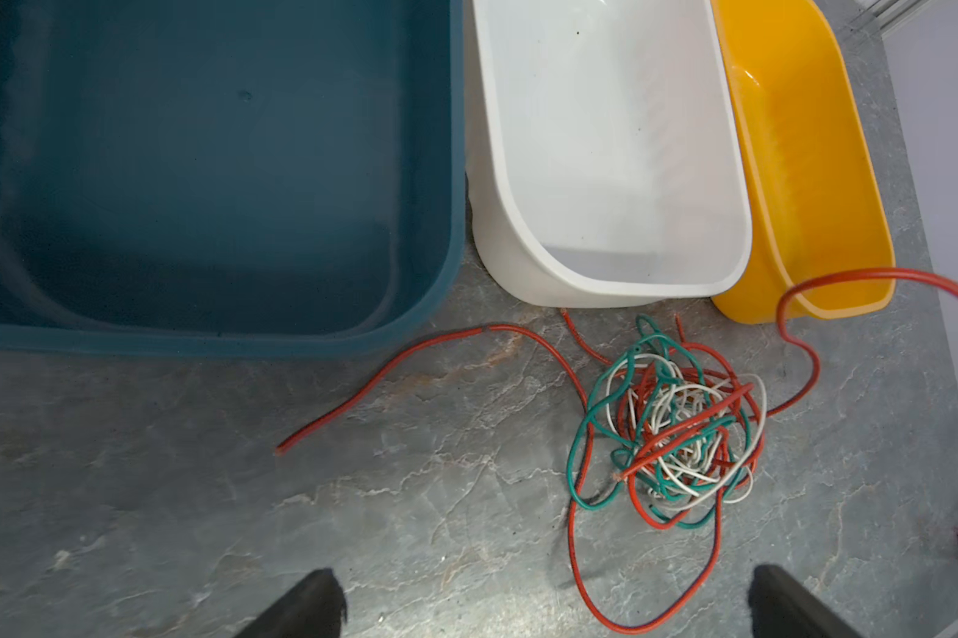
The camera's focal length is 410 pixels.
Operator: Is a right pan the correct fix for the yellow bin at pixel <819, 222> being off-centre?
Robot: Yes.
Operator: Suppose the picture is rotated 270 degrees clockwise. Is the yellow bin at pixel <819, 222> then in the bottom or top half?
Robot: Top.
